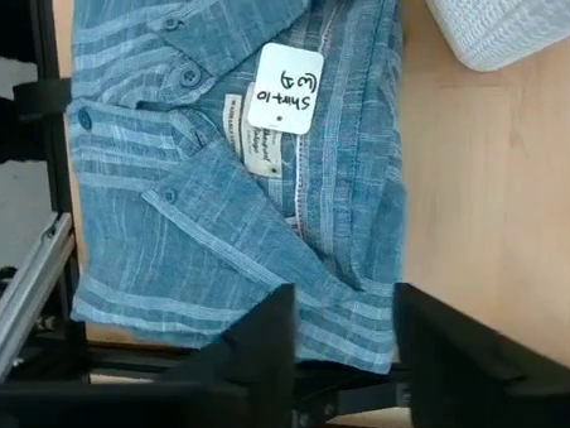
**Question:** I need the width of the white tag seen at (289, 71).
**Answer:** 3.5cm

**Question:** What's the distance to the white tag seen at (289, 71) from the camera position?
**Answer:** 22.5cm

